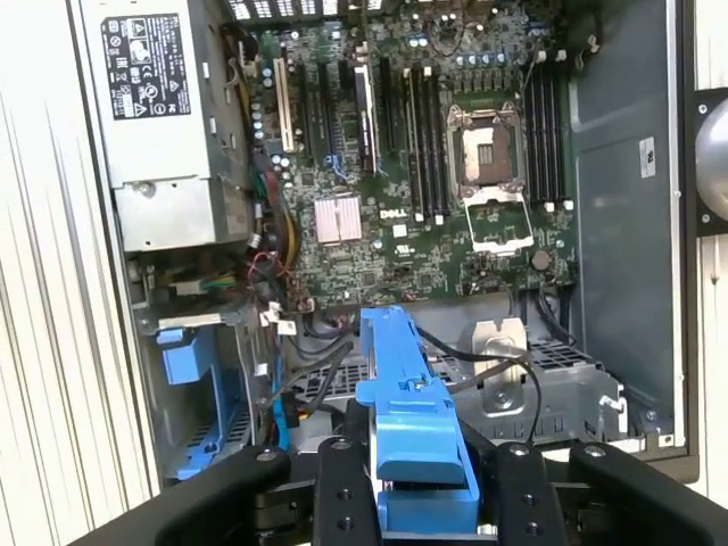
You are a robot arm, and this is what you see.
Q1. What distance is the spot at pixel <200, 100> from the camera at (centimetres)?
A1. 30.4 centimetres

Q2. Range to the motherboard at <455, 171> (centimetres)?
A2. 46.7 centimetres

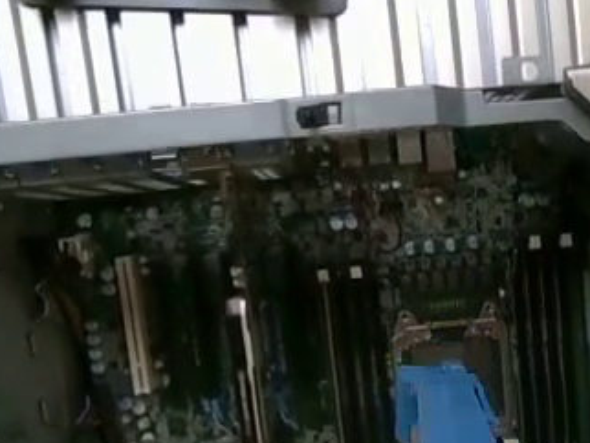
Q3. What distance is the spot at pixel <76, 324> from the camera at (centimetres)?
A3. 47.0 centimetres

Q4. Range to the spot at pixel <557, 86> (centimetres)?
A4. 33.5 centimetres

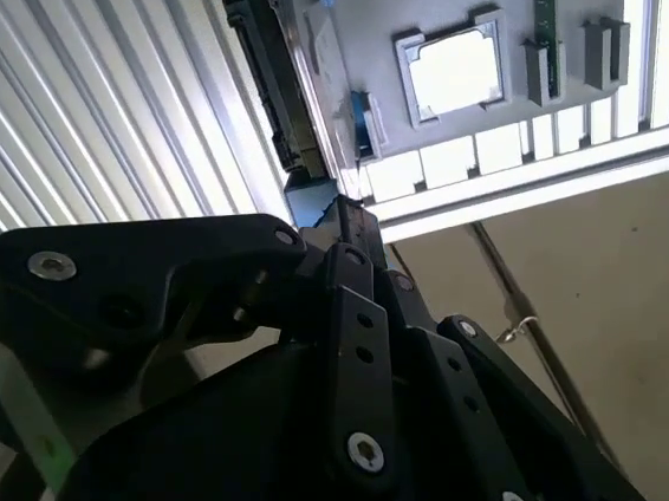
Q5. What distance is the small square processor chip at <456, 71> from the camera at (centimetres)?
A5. 28.9 centimetres

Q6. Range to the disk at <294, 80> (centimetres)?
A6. 15.8 centimetres

